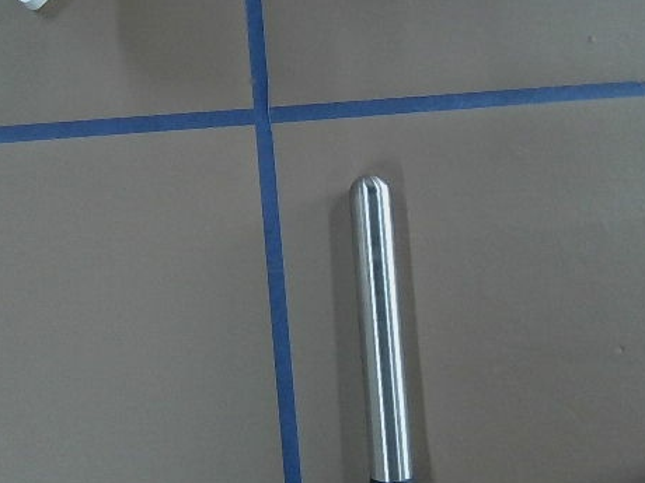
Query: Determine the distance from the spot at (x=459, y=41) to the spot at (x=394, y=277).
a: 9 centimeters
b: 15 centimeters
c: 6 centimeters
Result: b
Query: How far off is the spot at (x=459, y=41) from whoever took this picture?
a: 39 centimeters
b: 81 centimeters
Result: a
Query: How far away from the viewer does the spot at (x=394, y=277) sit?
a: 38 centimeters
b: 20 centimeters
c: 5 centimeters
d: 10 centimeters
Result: a
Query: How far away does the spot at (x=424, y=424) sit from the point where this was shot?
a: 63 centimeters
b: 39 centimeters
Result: b
